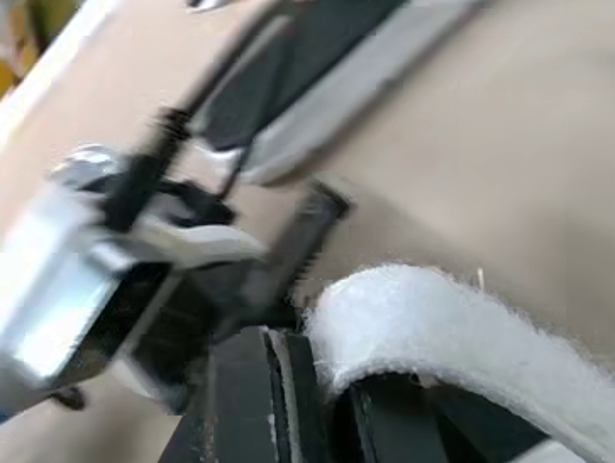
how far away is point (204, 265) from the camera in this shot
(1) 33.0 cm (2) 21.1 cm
2
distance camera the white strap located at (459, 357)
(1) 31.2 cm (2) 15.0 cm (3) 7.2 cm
3
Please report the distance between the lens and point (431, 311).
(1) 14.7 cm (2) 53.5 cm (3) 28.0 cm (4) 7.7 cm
4
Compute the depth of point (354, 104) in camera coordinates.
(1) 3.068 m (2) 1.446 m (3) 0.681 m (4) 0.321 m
4
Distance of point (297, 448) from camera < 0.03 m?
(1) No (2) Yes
1
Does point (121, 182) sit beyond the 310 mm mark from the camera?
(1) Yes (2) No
2
